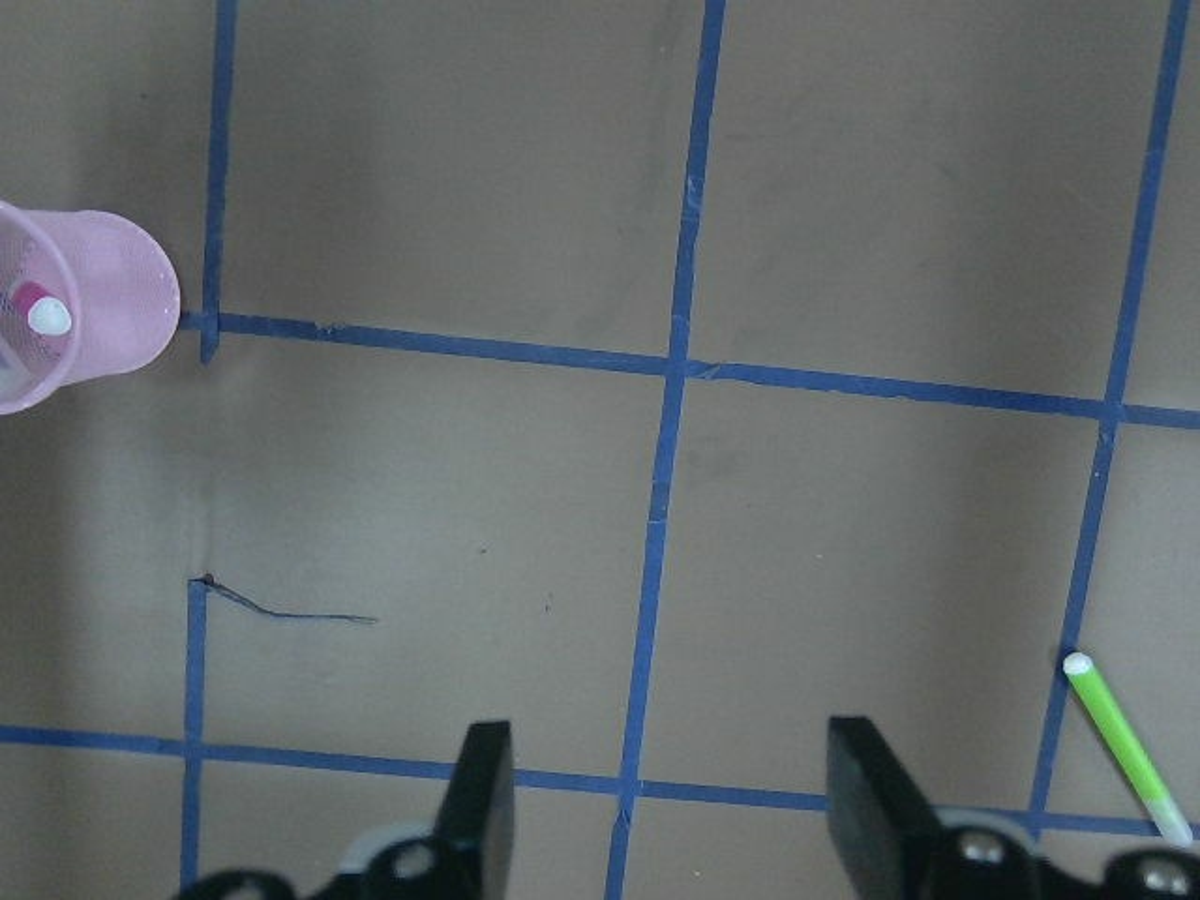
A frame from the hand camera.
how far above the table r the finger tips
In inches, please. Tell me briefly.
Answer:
The tips are 12.4 inches up.
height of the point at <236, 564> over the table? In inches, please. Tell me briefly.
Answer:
It's 0.0 inches up.
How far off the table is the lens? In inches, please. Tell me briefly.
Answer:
The camera is at 18.3 inches.
